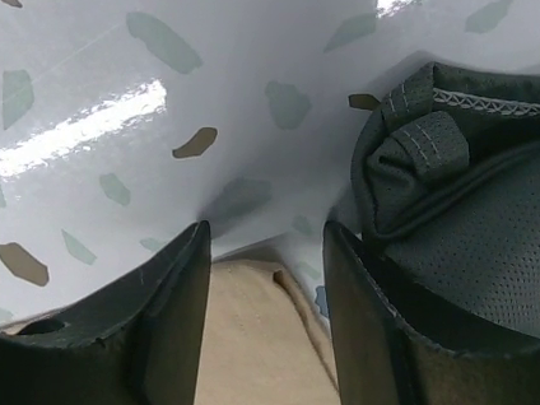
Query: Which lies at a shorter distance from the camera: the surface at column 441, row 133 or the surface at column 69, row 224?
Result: the surface at column 441, row 133
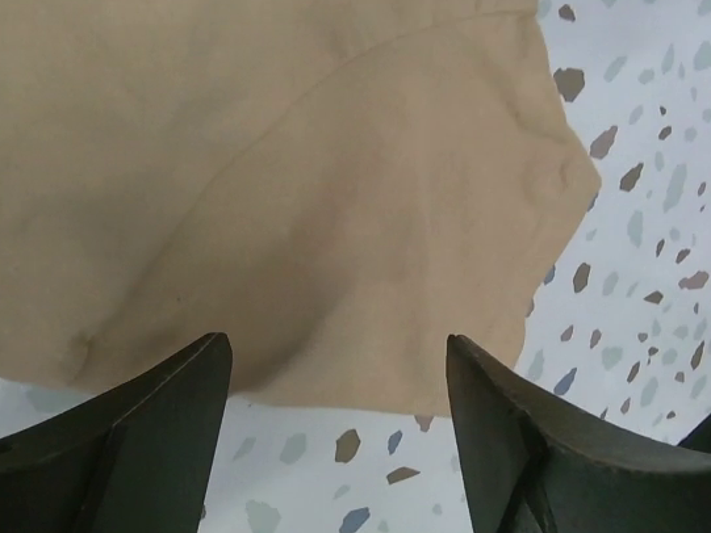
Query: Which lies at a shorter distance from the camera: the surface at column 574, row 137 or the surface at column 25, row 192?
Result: the surface at column 25, row 192
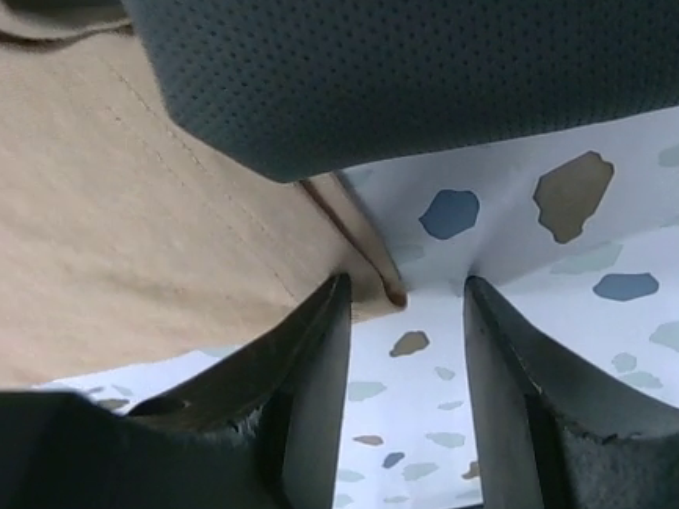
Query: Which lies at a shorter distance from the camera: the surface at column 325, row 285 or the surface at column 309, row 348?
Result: the surface at column 309, row 348
